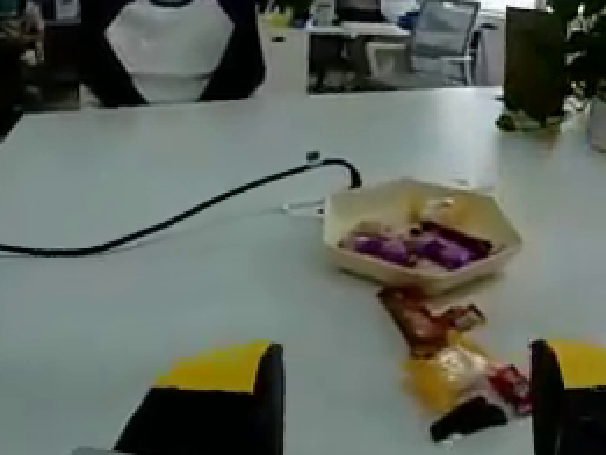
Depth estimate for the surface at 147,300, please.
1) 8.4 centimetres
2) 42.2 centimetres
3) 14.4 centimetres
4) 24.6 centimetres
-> 2
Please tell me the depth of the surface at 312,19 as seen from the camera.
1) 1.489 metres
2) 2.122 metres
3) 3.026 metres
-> 3
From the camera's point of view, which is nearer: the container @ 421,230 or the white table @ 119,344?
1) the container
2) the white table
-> 2
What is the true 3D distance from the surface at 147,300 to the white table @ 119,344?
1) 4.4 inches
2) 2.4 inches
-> 2
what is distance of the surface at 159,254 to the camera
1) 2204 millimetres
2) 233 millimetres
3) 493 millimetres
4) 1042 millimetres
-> 3
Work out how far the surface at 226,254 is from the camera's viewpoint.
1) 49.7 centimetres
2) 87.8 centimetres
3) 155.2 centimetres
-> 1
